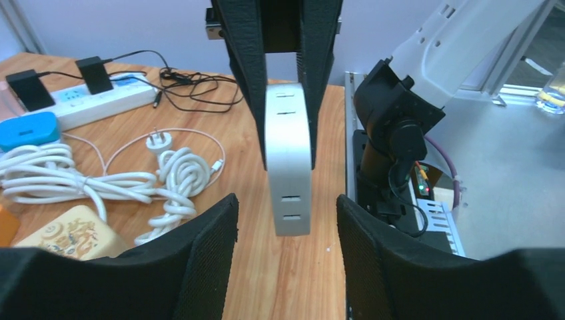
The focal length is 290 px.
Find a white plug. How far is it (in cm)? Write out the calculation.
Position in the image: (159, 139)
Opposite edges: (148, 148), (170, 135)
Size in the image = √((170 - 148)² + (148 - 135)²) = 26 px
True size ≈ 3.3 cm
Distance from the camera = focal length · true size / size in the image = 290 · 3.3 / 26 = 36.8 cm
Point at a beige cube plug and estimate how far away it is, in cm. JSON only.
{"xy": [77, 237], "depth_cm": 21.3}
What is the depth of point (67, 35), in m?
0.637
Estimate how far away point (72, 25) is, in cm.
61.9
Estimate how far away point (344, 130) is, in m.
0.474
